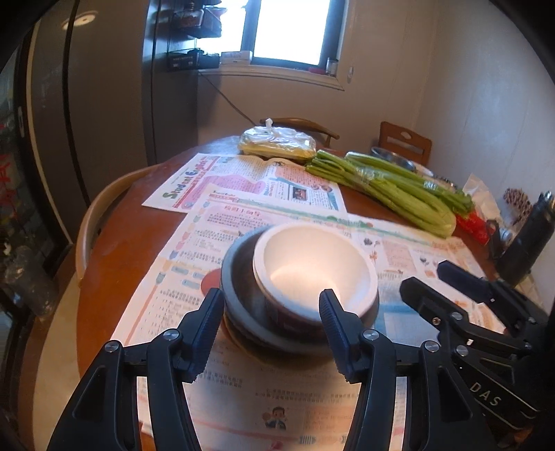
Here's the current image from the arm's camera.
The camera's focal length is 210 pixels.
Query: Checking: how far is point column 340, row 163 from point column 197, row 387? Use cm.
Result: They're about 50.8 centimeters apart.
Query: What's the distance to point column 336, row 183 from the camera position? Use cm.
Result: Maybe 49.9 centimeters.
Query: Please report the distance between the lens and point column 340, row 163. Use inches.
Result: I'd estimate 18.8 inches.
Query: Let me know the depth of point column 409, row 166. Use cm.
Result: Somewhere near 59.0 centimeters.
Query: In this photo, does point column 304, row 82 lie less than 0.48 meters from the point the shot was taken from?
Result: No
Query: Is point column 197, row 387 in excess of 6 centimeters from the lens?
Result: Yes
